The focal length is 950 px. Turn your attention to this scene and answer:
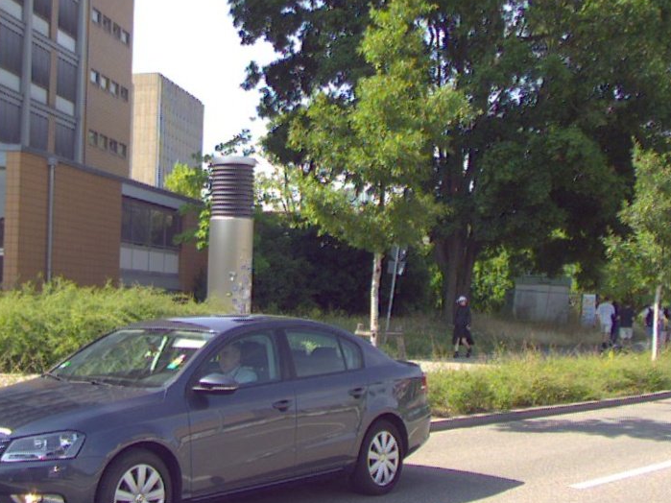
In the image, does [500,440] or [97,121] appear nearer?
[500,440]

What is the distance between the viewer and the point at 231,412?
6.61 m

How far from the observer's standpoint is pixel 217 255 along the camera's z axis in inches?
785

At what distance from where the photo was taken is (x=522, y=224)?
32711 millimetres

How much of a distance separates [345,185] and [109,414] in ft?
26.8

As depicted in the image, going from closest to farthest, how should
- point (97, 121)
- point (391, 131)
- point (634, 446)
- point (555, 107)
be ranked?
point (634, 446) → point (391, 131) → point (555, 107) → point (97, 121)

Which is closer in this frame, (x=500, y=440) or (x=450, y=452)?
(x=450, y=452)

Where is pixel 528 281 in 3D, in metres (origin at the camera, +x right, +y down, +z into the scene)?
(9.33, 1.53, 50.33)

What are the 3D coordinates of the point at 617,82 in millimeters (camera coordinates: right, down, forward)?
(10023, -5888, 37999)

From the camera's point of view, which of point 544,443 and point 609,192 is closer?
point 544,443

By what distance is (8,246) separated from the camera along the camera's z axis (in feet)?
78.1

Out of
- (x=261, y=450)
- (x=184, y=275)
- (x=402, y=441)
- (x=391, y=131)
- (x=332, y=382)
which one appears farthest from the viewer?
(x=184, y=275)

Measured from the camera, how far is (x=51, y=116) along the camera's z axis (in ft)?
170

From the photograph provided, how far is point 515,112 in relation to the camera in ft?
109

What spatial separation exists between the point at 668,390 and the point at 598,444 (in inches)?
354

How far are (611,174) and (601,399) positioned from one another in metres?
15.6

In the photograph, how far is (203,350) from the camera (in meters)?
6.69

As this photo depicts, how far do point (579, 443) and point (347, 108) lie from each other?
198 inches

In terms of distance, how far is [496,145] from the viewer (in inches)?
1221

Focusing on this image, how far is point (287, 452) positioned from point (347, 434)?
0.74m

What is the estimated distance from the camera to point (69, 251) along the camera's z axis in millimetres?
26576

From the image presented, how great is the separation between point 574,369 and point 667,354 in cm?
607

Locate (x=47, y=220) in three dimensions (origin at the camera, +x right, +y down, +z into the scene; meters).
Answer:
(-7.84, -0.86, 25.26)
